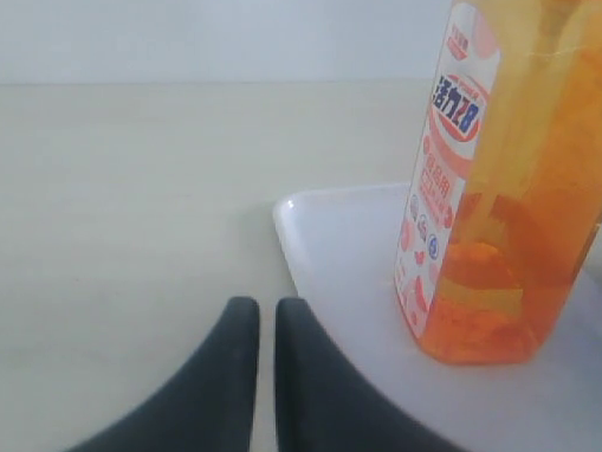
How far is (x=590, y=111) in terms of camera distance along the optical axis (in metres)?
0.24

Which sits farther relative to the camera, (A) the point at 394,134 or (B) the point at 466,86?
(A) the point at 394,134

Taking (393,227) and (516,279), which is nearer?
(516,279)

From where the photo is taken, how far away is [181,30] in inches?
23.68

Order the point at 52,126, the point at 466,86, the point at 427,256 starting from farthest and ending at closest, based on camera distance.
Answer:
the point at 52,126, the point at 427,256, the point at 466,86

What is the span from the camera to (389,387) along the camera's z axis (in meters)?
0.31

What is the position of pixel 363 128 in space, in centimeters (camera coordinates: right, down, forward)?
(6.2, -9.7, 57.5)

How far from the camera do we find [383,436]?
69 mm

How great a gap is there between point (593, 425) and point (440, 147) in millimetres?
157

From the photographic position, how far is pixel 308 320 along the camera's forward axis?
10.5 centimetres

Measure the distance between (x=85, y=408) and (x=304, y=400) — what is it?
25.0cm

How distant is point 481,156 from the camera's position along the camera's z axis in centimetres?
25.8

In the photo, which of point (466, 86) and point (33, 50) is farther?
point (33, 50)

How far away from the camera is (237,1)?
593mm

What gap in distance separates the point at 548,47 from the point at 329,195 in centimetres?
25.1

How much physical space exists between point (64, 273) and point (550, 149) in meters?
0.29

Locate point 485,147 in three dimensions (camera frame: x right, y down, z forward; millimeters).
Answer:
(80, -34, 255)

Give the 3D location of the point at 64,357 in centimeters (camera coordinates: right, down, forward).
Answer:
(-13.0, 7.2, 31.9)

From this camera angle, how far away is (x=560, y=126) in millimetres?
247

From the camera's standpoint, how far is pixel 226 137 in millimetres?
545

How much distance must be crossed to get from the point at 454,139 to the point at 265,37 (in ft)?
1.32

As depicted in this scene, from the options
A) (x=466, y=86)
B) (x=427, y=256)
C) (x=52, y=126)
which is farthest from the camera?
(x=52, y=126)

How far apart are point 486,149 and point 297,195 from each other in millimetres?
221
